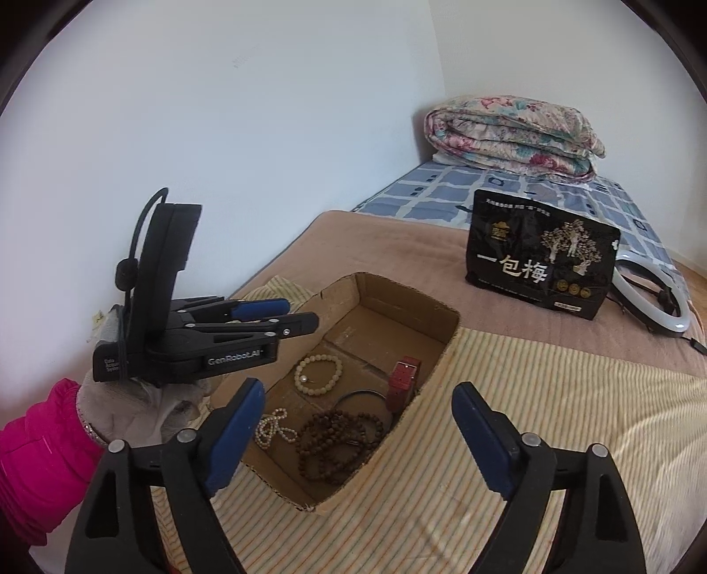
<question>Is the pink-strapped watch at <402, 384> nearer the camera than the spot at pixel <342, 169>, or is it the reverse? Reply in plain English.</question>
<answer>Pretty sure it's the pink-strapped watch at <402, 384>.</answer>
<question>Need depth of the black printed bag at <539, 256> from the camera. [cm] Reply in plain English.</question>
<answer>31.9 cm from the camera.</answer>
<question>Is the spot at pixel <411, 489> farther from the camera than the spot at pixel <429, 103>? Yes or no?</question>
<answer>no</answer>
